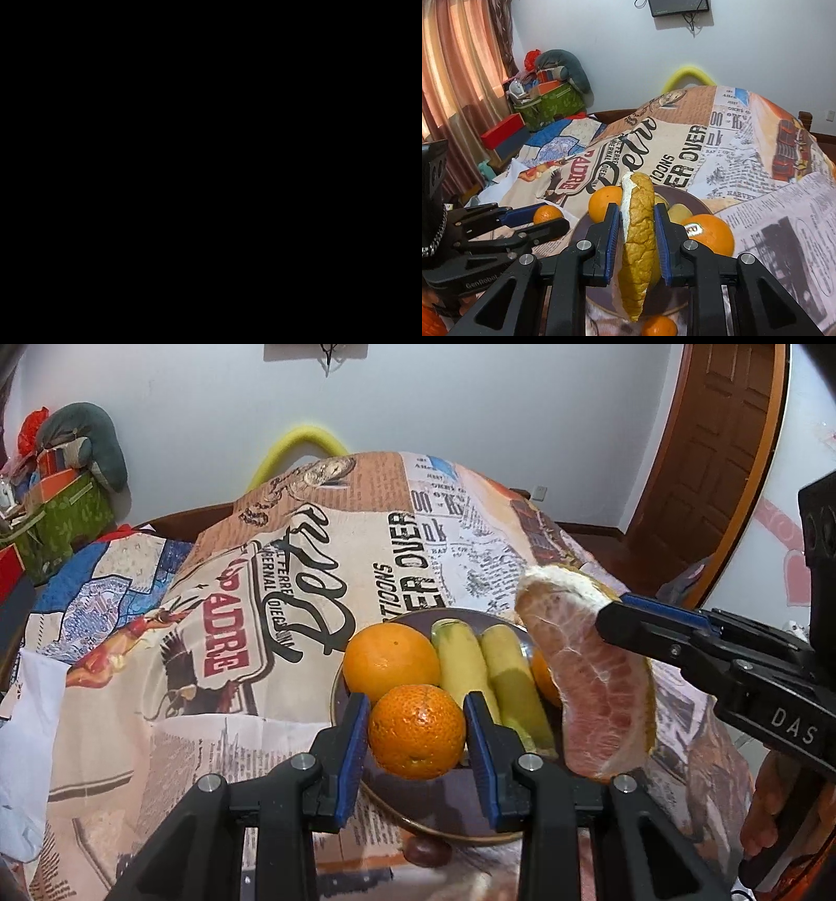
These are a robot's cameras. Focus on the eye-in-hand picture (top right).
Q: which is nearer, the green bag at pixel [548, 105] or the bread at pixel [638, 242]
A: bread
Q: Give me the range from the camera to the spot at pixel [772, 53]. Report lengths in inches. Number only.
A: 32.5
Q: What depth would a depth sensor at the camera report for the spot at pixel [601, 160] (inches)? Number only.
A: 16.1
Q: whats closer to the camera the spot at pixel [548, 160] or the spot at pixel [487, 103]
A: spot at pixel [548, 160]
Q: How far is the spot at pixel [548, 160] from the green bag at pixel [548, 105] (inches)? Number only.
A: 29.6
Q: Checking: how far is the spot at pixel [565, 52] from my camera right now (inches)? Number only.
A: 53.0
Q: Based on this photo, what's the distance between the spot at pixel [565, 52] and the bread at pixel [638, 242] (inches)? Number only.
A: 67.4
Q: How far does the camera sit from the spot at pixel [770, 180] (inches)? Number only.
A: 10.2
